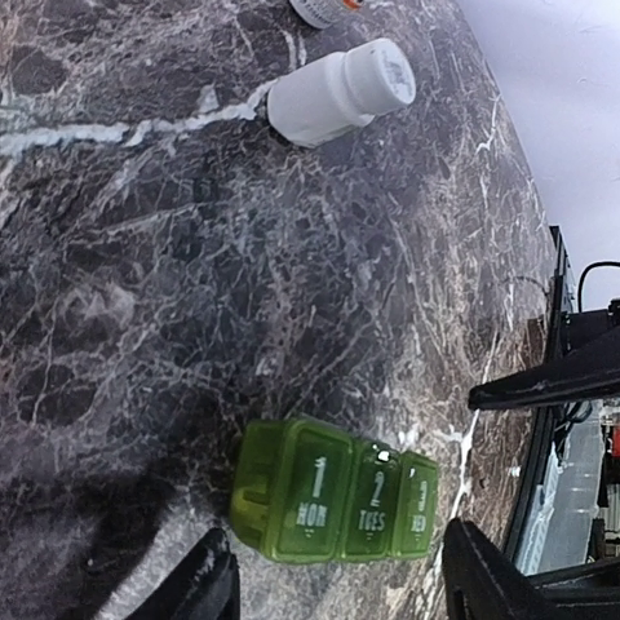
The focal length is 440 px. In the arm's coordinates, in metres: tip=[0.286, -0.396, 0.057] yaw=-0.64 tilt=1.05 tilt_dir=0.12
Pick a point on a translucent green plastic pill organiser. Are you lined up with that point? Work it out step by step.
Translucent green plastic pill organiser: at (322, 494)
Going straight down, the gripper lands at: (283, 532)
Gap right in the picture ≈ 0.014 m
Gap up in the picture ≈ 0.008 m
Picture right, in the arm's axes = (cos(yaw), sin(yaw)) = (cos(-0.64), sin(-0.64)) = (0.802, -0.597)
Picture up, in the arm's axes = (-sin(yaw), cos(yaw)) = (0.597, 0.802)
Move = gap right × picture right + gap up × picture up = 0.014 × (0.802, -0.597) + 0.008 × (0.597, 0.802) = (0.016, -0.002) m
Target = tip + move = (0.286, -0.396) + (0.016, -0.002) = (0.302, -0.398) m
Length of the move = √(0.016² + (-0.002)²) = 0.016 m
Lined up (within 0.02 m)? 0.016 < 0.02, so yes
